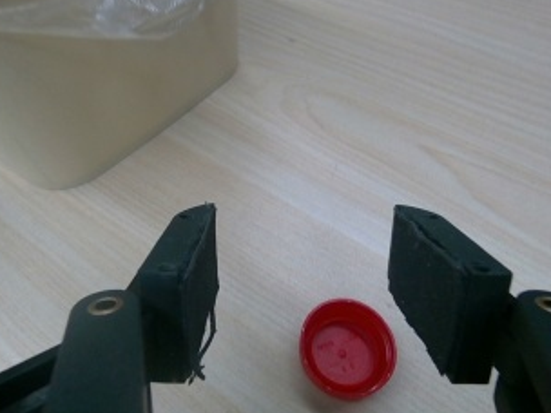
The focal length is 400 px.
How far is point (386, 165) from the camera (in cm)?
19.5
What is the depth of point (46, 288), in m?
0.158
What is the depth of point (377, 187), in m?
0.187
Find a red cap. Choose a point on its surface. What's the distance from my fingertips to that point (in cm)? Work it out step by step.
Where the fingertips would meet: at (300, 231), depth ≈ 11.2 cm
Red cap: at (348, 352), depth ≈ 14.2 cm
Forward = object depth - fingertip depth = 14.2 - 11.2 = 3.0 cm
Right of the fingertips ≈ 2.0 cm
Down from the fingertips ≈ 4.6 cm
Total distance = √(forward² + right² + down²) = √(3.0² + 2.0² + 4.6²) = 5.8 cm
